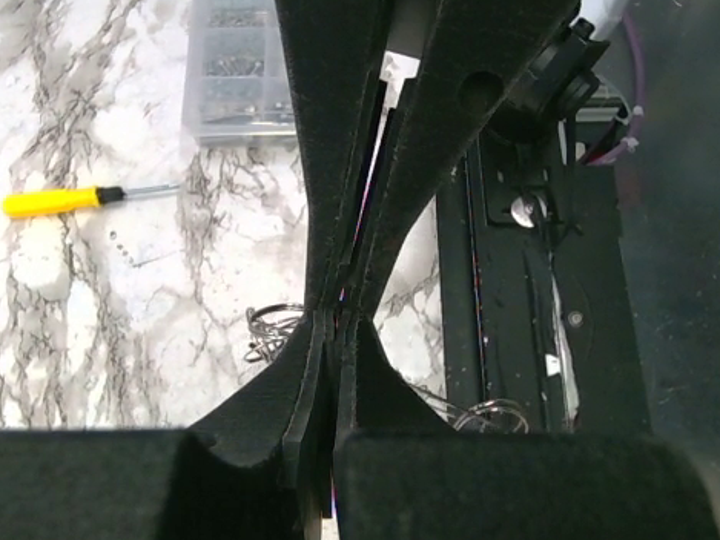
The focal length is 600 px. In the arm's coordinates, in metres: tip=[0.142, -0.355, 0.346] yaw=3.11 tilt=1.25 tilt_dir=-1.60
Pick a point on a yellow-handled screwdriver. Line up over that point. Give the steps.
Yellow-handled screwdriver: at (46, 201)
Spot straight below the gripper: (360, 437)
Offset right in the image ≈ -0.262 m
Offset up in the image ≈ 0.184 m
Image right, in the arm's axes = (cos(yaw), sin(yaw)) = (cos(3.11), sin(3.11)) = (-1.000, 0.032)
Image up, in the arm's axes = (-sin(yaw), cos(yaw)) = (-0.032, -1.000)
Move = offset right × image right + offset up × image up = -0.262 × (-1.000, 0.032) + 0.184 × (-0.032, -1.000) = (0.256, -0.192) m
Goal = tip + move = (0.142, -0.355) + (0.256, -0.192) = (0.398, -0.547) m
Length of the move = √(0.256² + (-0.192)²) = 0.320 m
Lined up before the move (within 0.02 m)? 0.320 ≥ 0.02, so no
